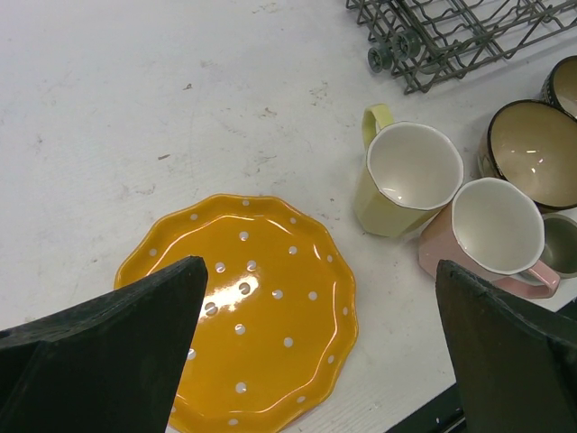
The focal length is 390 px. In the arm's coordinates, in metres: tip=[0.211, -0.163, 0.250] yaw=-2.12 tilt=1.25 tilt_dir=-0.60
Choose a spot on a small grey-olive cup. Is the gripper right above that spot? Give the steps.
Small grey-olive cup: at (567, 253)
Spot straight below the gripper: (290, 321)
Gap right in the picture ~ 0.290 m
Gap up in the picture ~ 0.079 m
Picture right, in the arm's axes = (cos(yaw), sin(yaw)) = (cos(-2.12), sin(-2.12)) = (-0.522, -0.853)
Picture up, in the arm's axes = (-sin(yaw), cos(yaw)) = (0.853, -0.522)
Move = gap right * picture right + gap up * picture up = 0.290 * (-0.522, -0.853) + 0.079 * (0.853, -0.522) = (-0.084, -0.289) m
Goal = tip + move = (0.211, -0.163) + (-0.084, -0.289) = (0.127, -0.452) m
Distance to move = sqrt((-0.084)**2 + (-0.289)**2) = 0.301 m
Lined up (within 0.02 m)? 0.301 >= 0.02, so no
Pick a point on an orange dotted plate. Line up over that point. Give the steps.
Orange dotted plate: at (275, 333)
Spot straight below the gripper: (290, 321)
Gap right in the picture ~ -0.012 m
Gap up in the picture ~ -0.011 m
Picture right, in the arm's axes = (cos(yaw), sin(yaw)) = (cos(-2.12), sin(-2.12)) = (-0.522, -0.853)
Picture up, in the arm's axes = (-sin(yaw), cos(yaw)) = (0.853, -0.522)
Move = gap right * picture right + gap up * picture up = -0.012 * (-0.522, -0.853) + (-0.011) * (0.853, -0.522) = (-0.003, 0.016) m
Goal = tip + move = (0.211, -0.163) + (-0.003, 0.016) = (0.208, -0.147) m
Distance to move = sqrt((-0.003)**2 + 0.016**2) = 0.016 m
Lined up to begin with (within 0.02 m)? 0.016 < 0.02, so yes
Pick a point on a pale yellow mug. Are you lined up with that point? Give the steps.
Pale yellow mug: at (410, 179)
Spot straight below the gripper: (290, 321)
Gap right in the picture ~ 0.099 m
Gap up in the picture ~ 0.122 m
Picture right, in the arm's axes = (cos(yaw), sin(yaw)) = (cos(-2.12), sin(-2.12)) = (-0.522, -0.853)
Picture up, in the arm's axes = (-sin(yaw), cos(yaw)) = (0.853, -0.522)
Move = gap right * picture right + gap up * picture up = 0.099 * (-0.522, -0.853) + 0.122 * (0.853, -0.522) = (0.052, -0.148) m
Goal = tip + move = (0.211, -0.163) + (0.052, -0.148) = (0.263, -0.311) m
Distance to move = sqrt(0.052**2 + (-0.148)**2) = 0.157 m
Lined up (within 0.02 m)? 0.157 >= 0.02, so no
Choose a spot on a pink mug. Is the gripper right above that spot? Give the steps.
Pink mug: at (485, 234)
Spot straight below the gripper: (290, 321)
Gap right in the picture ~ 0.168 m
Gap up in the picture ~ 0.077 m
Picture right, in the arm's axes = (cos(yaw), sin(yaw)) = (cos(-2.12), sin(-2.12)) = (-0.522, -0.853)
Picture up, in the arm's axes = (-sin(yaw), cos(yaw)) = (0.853, -0.522)
Move = gap right * picture right + gap up * picture up = 0.168 * (-0.522, -0.853) + 0.077 * (0.853, -0.522) = (-0.022, -0.183) m
Goal = tip + move = (0.211, -0.163) + (-0.022, -0.183) = (0.189, -0.346) m
Distance to move = sqrt((-0.022)**2 + (-0.183)**2) = 0.184 m
Lined up (within 0.02 m)? 0.184 >= 0.02, so no
